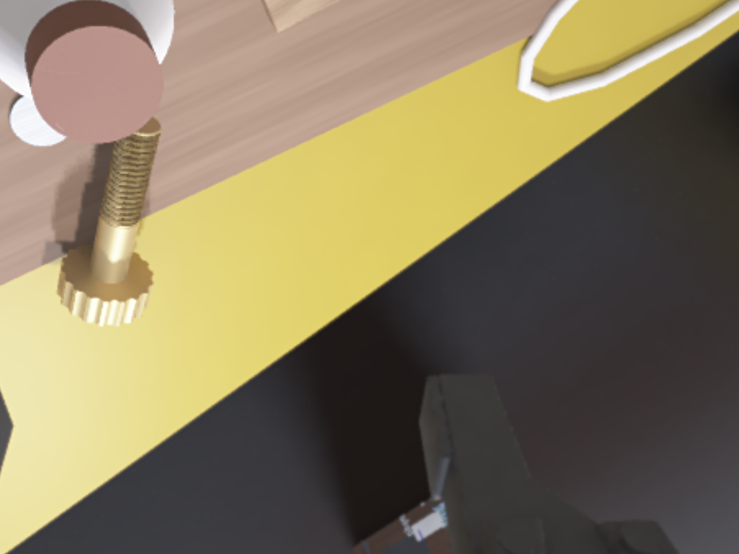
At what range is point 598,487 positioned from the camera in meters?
2.722

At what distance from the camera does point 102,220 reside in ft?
1.027

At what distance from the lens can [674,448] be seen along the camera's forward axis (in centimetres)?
272.6

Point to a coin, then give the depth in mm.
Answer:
(31,123), 295 mm

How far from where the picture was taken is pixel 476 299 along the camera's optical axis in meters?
1.751

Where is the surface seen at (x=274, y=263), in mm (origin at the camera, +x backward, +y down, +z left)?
(-400, -7, 47)

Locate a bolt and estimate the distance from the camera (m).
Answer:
(108, 269), 0.324 m

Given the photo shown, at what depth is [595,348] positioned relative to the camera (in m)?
2.086

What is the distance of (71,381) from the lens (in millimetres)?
399

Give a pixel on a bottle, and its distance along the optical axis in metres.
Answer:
(71, 15), 0.179 metres

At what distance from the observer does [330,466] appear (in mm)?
1992

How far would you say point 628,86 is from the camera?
41.4cm

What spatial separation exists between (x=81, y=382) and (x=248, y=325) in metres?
0.089

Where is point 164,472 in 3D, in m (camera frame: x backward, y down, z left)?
(-1.746, 0.426, 0.445)
